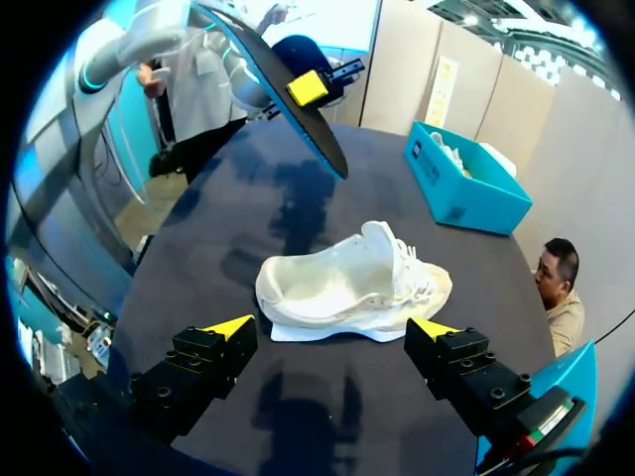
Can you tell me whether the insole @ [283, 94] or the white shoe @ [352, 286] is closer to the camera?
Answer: the insole
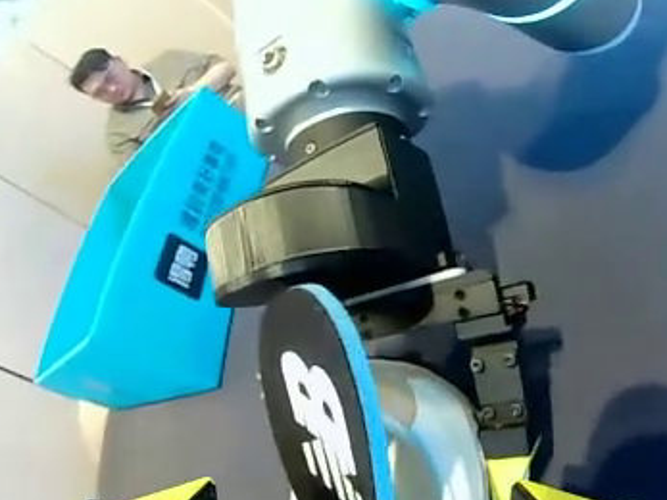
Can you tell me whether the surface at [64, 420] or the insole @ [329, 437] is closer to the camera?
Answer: the insole @ [329, 437]
